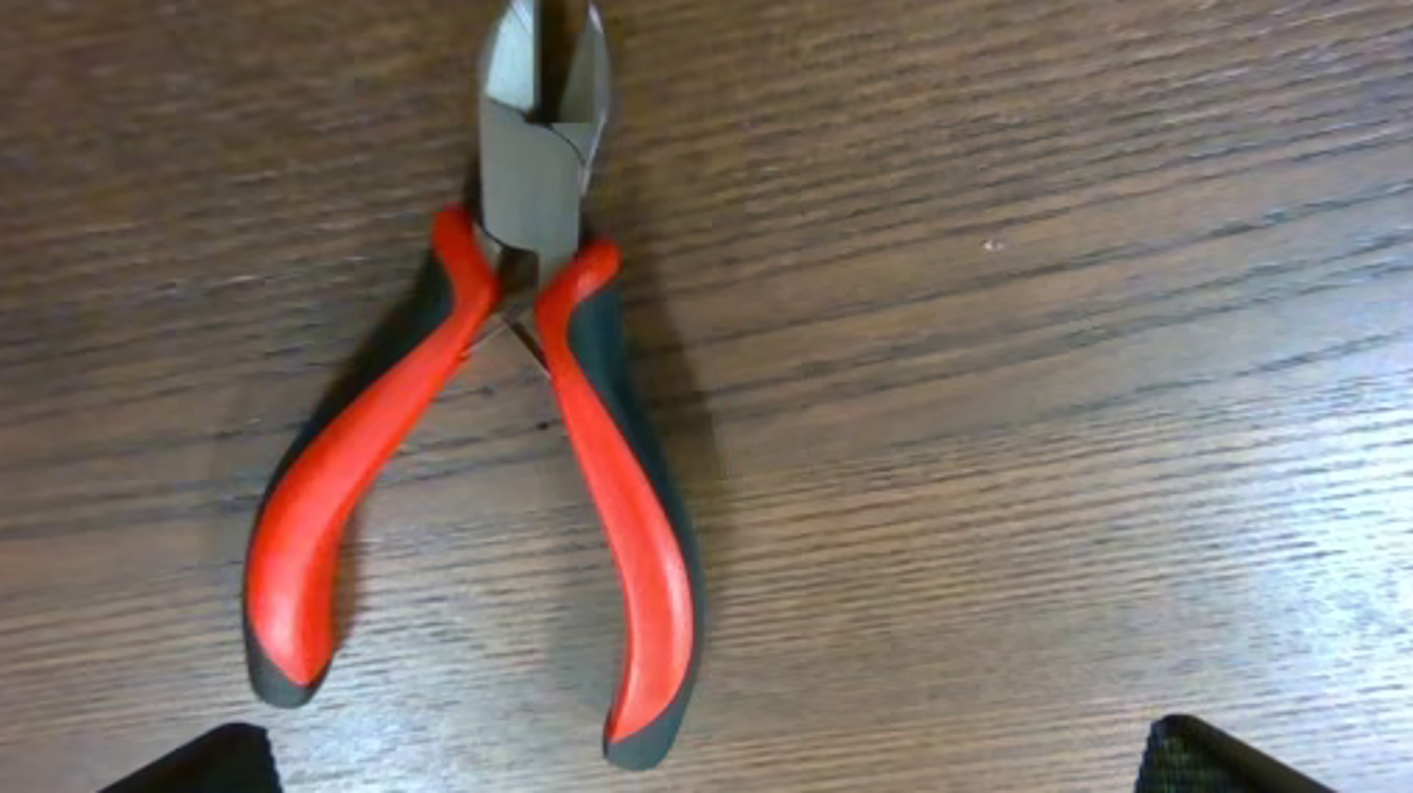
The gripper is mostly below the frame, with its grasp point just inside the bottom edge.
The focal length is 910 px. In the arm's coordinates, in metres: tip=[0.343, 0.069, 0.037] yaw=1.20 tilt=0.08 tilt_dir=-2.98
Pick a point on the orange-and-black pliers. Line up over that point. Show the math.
Orange-and-black pliers: pixel (534, 138)
Spot straight below the gripper: (720, 551)
Offset right in the picture ≈ -0.022 m
Offset up in the picture ≈ 0.060 m
Picture right, in the arm's axes = (cos(yaw), sin(yaw)) = (cos(1.20), sin(1.20)) = (0.362, 0.932)
Picture up, in the arm's axes = (-sin(yaw), cos(yaw)) = (-0.932, 0.362)
Move = offset right × picture right + offset up × picture up = -0.022 × (0.362, 0.932) + 0.060 × (-0.932, 0.362) = (-0.064, 0.001) m
Goal = tip + move = (0.343, 0.069) + (-0.064, 0.001) = (0.279, 0.070) m
Length of the move = √((-0.064)² + 0.001²) = 0.064 m
Lined up before the move (within 0.02 m)? 0.064 ≥ 0.02, so no
